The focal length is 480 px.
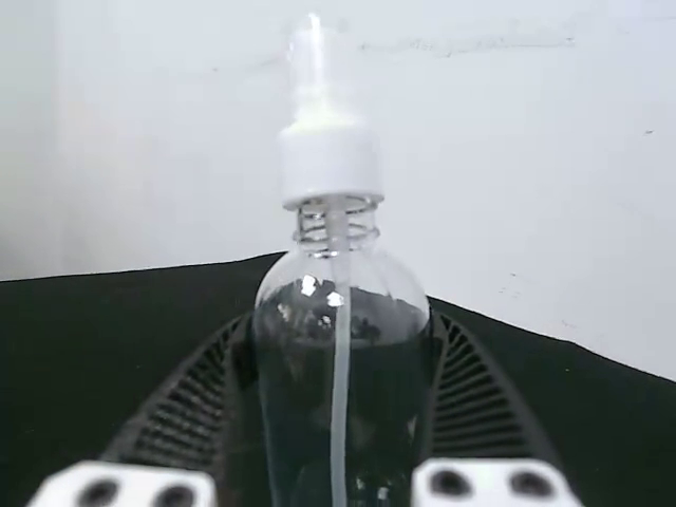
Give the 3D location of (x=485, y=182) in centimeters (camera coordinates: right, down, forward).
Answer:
(12.4, -5.5, 39.0)

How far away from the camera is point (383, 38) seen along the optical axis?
0.407 meters

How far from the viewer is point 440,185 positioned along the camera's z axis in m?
0.406

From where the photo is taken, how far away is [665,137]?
1.048 ft

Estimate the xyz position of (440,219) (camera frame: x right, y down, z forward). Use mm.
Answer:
(93, -26, 409)

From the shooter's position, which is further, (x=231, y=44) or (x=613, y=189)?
(x=231, y=44)

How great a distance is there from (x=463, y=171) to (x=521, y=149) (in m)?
0.047

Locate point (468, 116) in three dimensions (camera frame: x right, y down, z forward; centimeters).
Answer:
(10.8, -10.5, 38.0)

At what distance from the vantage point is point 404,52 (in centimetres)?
39.8

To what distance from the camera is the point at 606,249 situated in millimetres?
353

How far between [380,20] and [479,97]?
112 millimetres

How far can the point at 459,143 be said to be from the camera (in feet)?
1.277

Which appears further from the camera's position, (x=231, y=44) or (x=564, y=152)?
(x=231, y=44)

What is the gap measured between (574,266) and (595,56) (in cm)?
15.1

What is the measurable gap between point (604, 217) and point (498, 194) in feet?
0.254

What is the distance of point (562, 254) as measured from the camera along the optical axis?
36.8 centimetres

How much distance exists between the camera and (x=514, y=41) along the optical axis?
0.362 metres

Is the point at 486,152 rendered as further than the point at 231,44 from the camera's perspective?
No

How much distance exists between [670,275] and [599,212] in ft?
0.204

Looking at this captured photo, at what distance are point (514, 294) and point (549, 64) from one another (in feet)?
0.571

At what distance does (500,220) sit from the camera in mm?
390
